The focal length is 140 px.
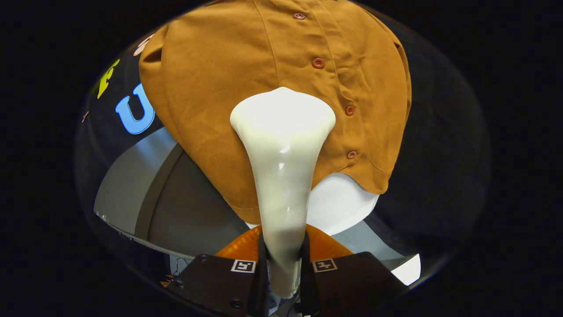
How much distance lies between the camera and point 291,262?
9.7 cm

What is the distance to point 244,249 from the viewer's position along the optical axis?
3.52 inches

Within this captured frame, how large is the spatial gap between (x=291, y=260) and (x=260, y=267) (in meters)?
0.039

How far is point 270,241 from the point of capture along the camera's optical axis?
101 mm

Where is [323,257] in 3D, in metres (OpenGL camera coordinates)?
(0.027, -0.074, -0.077)

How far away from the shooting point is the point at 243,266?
6.2 centimetres

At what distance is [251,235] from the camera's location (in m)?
0.114

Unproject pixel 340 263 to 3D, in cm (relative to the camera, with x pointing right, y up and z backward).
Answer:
(3.4, -6.8, -6.2)

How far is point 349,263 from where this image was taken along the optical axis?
0.194ft

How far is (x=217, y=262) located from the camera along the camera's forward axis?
6.2cm

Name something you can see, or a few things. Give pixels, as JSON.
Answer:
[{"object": "brown shirt", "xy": [220, 88]}, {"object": "garment steamer", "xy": [283, 167]}, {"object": "button placket", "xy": [334, 83]}]

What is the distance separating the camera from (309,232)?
118mm
